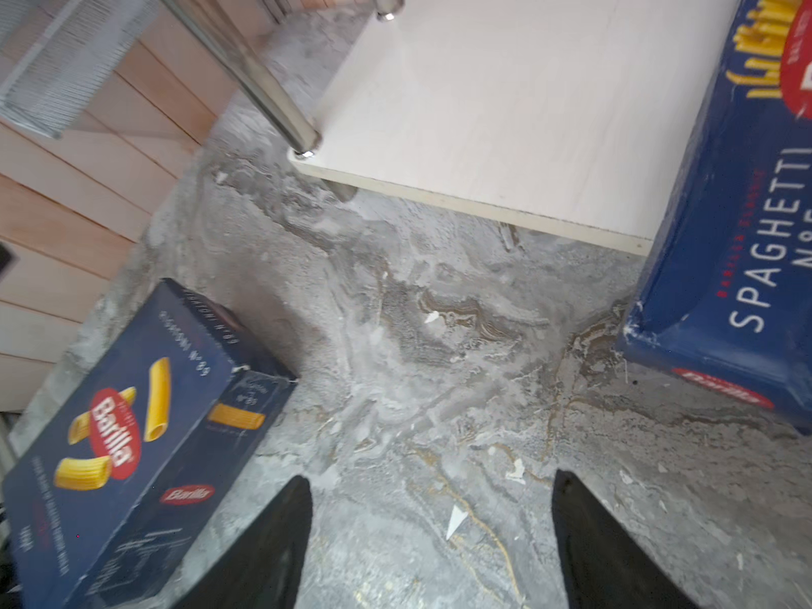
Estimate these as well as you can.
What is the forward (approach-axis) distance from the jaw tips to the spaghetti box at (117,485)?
About 9.6 cm along the axis.
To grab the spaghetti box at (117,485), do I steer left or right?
I'd say left.
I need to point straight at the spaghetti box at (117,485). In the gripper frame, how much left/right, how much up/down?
The gripper should go 21.2 cm to the left and 12.7 cm down.
